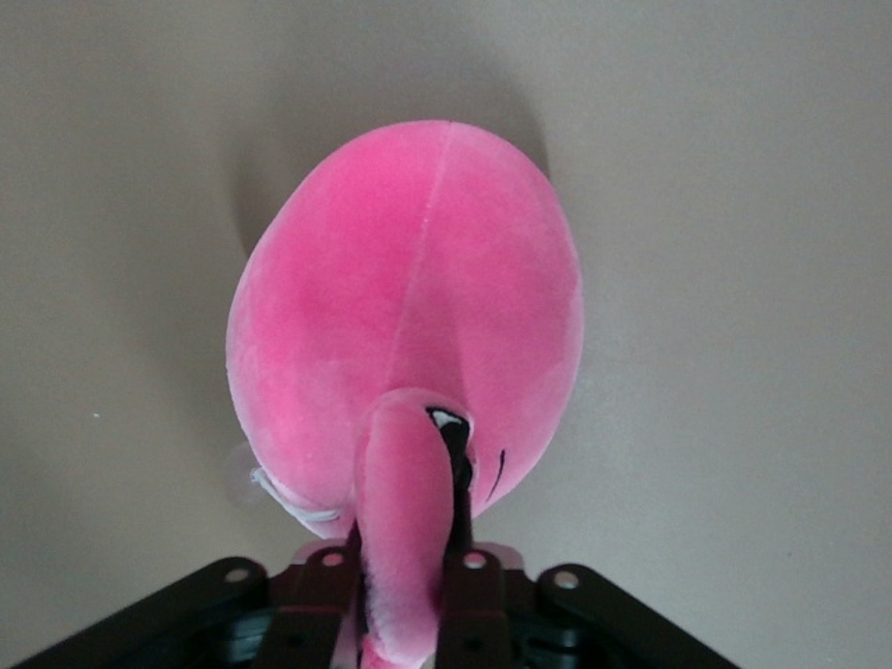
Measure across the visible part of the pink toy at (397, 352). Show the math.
True span: about 15.4 cm
Edges: (303, 522), (512, 146)
Span in the image = sqrt((512 - 303)^2 + (522 - 146)^2) = 430 px
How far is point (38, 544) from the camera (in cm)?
42.2
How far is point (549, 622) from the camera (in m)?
0.11
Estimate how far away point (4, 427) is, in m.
0.36
